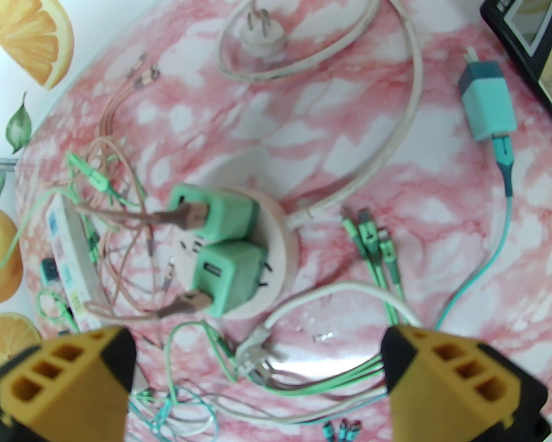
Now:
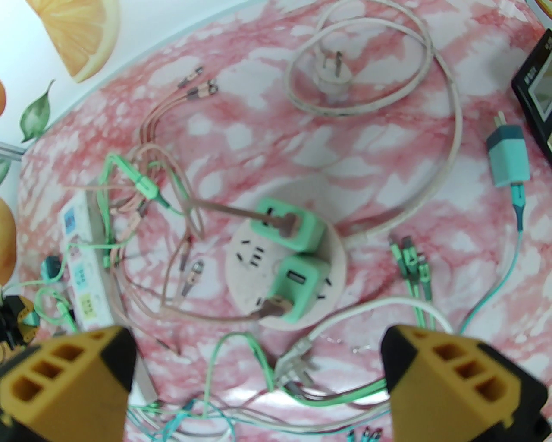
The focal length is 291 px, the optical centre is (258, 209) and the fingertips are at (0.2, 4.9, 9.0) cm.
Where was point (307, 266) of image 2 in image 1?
[220, 257]
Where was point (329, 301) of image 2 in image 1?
[272, 288]
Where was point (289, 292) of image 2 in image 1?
[208, 286]
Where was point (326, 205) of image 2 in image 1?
[268, 180]
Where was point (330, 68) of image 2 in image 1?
[257, 29]
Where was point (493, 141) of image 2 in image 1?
[465, 83]
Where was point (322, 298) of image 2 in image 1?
[264, 285]
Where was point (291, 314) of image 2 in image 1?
[213, 308]
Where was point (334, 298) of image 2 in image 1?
[277, 285]
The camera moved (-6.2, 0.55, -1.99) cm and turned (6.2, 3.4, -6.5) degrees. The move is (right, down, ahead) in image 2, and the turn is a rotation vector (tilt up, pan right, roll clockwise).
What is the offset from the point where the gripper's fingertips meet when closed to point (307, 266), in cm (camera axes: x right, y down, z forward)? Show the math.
Match in image 1: (220, 257)
Lens distortion: small
With the camera's turn undone = (220, 257) rotated by (-6.2, -3.4, 6.5) degrees = (194, 285)
Parallax in x = 194 − 307 = -113 px
Pixels from centre = 194 − 258 = -64 px
Depth = (focal length × move right − pixels from centre × move ahead) / parallax = (291 × (-6.2) − (-64) × (-1.99)) / (-113) = (-1804.2 − 127.36) / (-113) = -1931.56 / (-113) = 17.1 cm
Right of the camera ≈ 2.9 cm
Down from the camera ≈ 3.5 cm
From the fingertips = (right, down, depth) − fingertips = (2.9, 3.5, 17.1) − (0.2, 4.9, 9.0) = (2.7, -1.4, 8.1) cm
Is that point where the fingertips would close? no
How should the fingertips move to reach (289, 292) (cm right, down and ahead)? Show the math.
Match in image 1: (208, 286)
Lens distortion: small
With the camera's turn undone = (208, 286) rotated by (-6.2, -3.4, 6.5) degrees = (177, 314)
Parallax in x = 177 − 289 = -112 px
Pixels from centre = 177 − 258 = -81 px
Depth = (focal length × move right − pixels from centre × move ahead) / parallax = (291 × (-6.2) − (-81) × (-1.99)) / (-112) = (-1804.2 − 161.19) / (-112) = -1965.39 / (-112) = 17.5 cm
Right of the camera ≈ 1.9 cm
Down from the camera ≈ 5.2 cm
From the fingertips = (right, down, depth) − fingertips = (1.9, 5.2, 17.5) − (0.2, 4.9, 9.0) = (1.7, 0.3, 8.5) cm
Is that point where the fingertips would close? no
